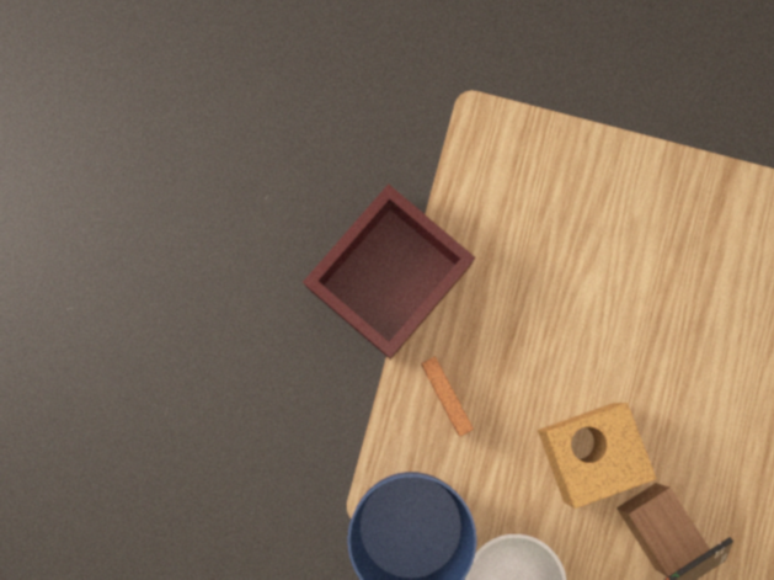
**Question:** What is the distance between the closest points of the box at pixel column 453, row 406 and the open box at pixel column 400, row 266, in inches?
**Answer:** 0.9

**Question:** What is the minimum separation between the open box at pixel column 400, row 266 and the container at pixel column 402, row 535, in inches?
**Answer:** 3.7

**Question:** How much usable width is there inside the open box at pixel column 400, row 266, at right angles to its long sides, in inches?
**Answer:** 3.1

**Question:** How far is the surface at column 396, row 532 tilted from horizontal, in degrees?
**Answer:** 0

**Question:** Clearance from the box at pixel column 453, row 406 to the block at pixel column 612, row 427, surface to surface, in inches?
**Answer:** 2.3

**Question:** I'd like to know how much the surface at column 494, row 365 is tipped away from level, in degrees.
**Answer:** 0

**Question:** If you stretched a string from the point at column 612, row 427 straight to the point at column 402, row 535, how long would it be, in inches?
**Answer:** 7.9

